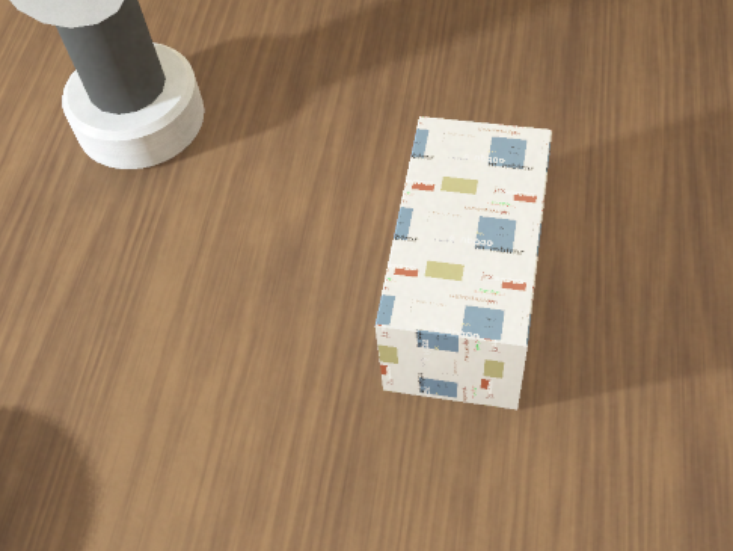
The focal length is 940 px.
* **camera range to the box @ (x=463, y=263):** 448mm.
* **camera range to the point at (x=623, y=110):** 583mm.
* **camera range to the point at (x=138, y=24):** 525mm.
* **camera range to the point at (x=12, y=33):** 657mm.
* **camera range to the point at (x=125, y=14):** 512mm.
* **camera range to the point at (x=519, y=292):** 438mm.
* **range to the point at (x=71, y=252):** 555mm.
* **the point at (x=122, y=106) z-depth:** 558mm.
